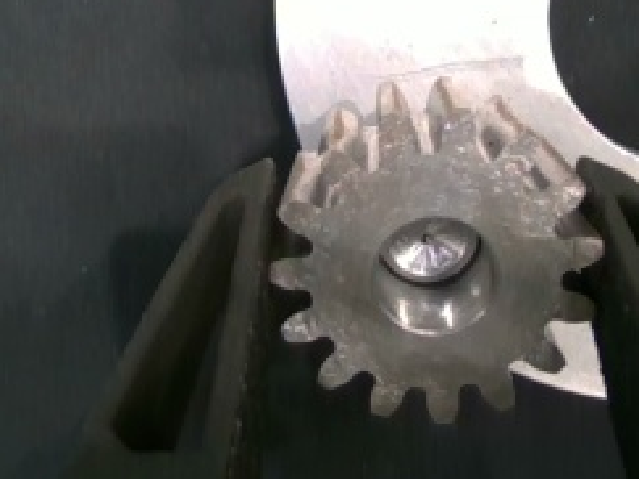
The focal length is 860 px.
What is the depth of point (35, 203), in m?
0.159
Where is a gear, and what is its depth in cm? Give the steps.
Location: (432, 198)
Edges: (293, 231), (574, 269)
Size in the image = √((574 − 293)² + (269 − 231)²) = 284 px
True size ≈ 3.5 cm
Distance from the camera = focal length × true size / size in the image = 860 × 3.5 / 284 = 10.6 cm
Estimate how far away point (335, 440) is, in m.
0.167
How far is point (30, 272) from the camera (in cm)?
16.3
